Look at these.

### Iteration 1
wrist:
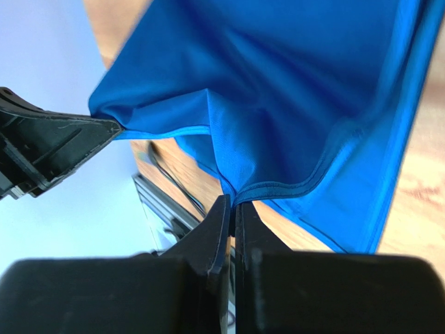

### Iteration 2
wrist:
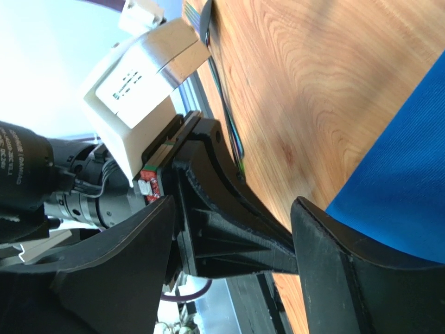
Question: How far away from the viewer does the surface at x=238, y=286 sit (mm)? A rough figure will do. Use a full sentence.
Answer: The depth of the surface at x=238, y=286 is 378 millimeters.

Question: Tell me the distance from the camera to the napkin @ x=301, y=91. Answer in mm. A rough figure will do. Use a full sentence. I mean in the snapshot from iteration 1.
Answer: From where the picture was taken, the napkin @ x=301, y=91 is about 221 millimeters away.

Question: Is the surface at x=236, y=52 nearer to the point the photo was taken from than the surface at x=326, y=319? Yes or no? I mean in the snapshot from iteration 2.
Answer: No

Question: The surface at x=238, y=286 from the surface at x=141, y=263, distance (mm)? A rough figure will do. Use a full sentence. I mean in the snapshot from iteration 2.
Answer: distance from the surface at x=238, y=286 to the surface at x=141, y=263 is roughly 310 millimeters

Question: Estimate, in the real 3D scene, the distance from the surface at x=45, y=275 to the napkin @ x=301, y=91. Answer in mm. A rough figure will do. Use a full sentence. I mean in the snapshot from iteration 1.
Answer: The distance from the surface at x=45, y=275 to the napkin @ x=301, y=91 is 215 millimeters.

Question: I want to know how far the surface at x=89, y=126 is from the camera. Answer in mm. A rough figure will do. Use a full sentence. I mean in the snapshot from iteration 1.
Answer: The depth at the surface at x=89, y=126 is 274 millimeters.

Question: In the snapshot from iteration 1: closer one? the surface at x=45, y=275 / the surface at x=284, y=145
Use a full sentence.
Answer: Comparing the surface at x=45, y=275 with the surface at x=284, y=145, the nearer to the camera is the surface at x=45, y=275.

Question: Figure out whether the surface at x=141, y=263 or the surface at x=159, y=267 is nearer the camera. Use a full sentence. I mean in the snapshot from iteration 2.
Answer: Out of the surface at x=159, y=267 and the surface at x=141, y=263, closest to the camera is the surface at x=141, y=263.

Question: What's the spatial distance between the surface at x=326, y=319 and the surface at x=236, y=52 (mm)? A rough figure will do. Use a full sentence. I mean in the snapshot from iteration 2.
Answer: Measured point to point, the surface at x=326, y=319 and the surface at x=236, y=52 are 253 millimeters apart.

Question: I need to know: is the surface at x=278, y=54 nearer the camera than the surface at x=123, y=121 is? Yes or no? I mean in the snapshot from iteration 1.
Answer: Yes

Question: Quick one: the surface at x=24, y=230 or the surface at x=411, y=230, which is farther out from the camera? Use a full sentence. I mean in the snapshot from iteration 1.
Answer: Ranking the surface at x=411, y=230 and the surface at x=24, y=230 by depth, the farther comes out as the surface at x=24, y=230.

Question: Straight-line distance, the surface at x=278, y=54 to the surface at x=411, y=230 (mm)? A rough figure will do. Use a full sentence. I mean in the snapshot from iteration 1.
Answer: The surface at x=278, y=54 and the surface at x=411, y=230 sit about 160 millimeters from each other.

